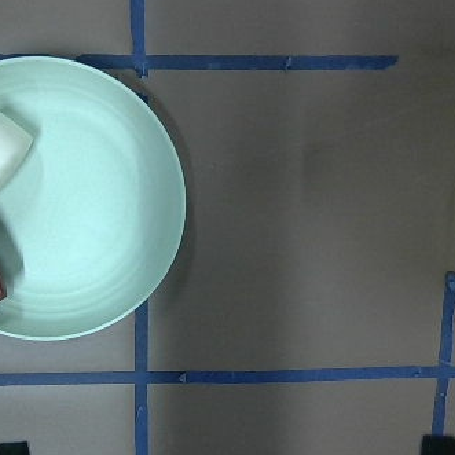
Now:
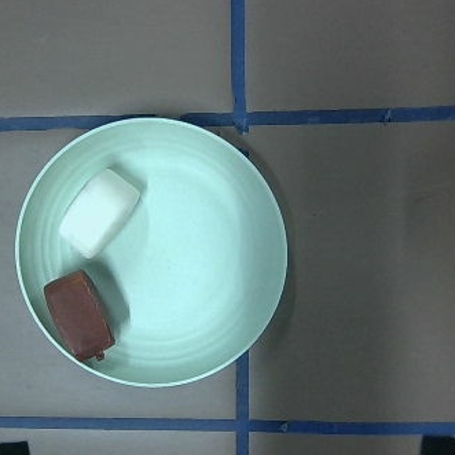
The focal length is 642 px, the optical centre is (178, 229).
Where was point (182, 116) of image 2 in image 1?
[78, 56]
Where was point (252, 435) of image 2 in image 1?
[150, 386]
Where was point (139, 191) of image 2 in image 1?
[32, 136]
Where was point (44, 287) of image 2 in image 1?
out of view
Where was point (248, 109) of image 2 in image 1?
[147, 52]
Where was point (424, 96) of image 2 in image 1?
[323, 44]
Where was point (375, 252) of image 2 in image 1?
[274, 202]
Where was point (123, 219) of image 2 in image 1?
[14, 165]
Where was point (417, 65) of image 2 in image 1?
[317, 11]
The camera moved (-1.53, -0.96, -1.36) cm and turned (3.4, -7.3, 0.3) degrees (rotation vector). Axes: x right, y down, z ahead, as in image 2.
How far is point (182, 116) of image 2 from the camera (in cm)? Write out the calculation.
Match in image 1: (78, 56)
Lens distortion: small
With the camera's turn undone = (78, 56) rotated by (-3.4, 7.3, -0.3) degrees = (161, 98)
Parallax in x = 161 - 182 = -21 px
Pixels from centre = 161 - 178 = -17 px
Depth = (focal length * move right - pixels from centre * move ahead) / parallax = (642 * (-1.53) - (-17) * (-1.36)) / (-21) = (-982.26 - 23.12) / (-21) = -1005.38 / (-21) = 47.9 cm
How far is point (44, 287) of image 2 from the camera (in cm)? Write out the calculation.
Match in image 1: out of view, so can't triangulate
Estimated depth ~ 47.9 cm
